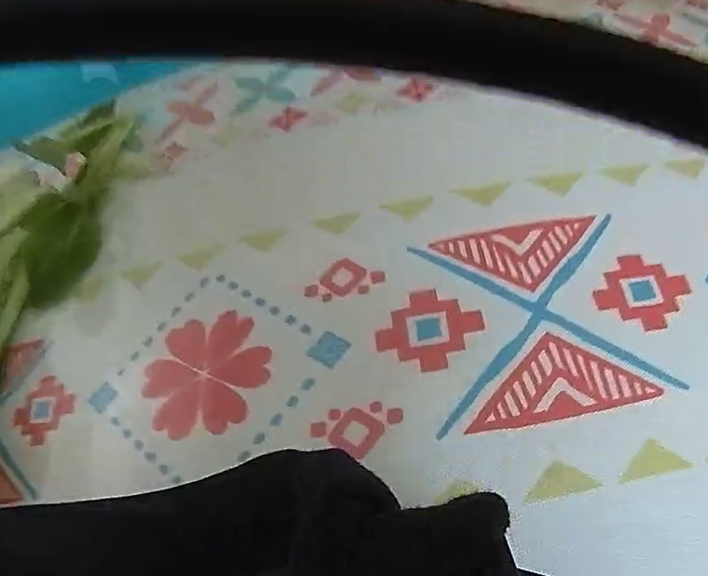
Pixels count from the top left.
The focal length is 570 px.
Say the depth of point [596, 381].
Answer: about 7 in
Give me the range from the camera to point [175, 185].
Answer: about 11 in
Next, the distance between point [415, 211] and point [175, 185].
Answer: about 5 in
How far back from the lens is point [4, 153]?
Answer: about 15 in
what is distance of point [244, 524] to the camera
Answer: about 5 in
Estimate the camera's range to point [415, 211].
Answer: about 9 in
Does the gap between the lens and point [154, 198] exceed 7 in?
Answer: yes
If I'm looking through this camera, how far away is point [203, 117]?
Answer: about 13 in
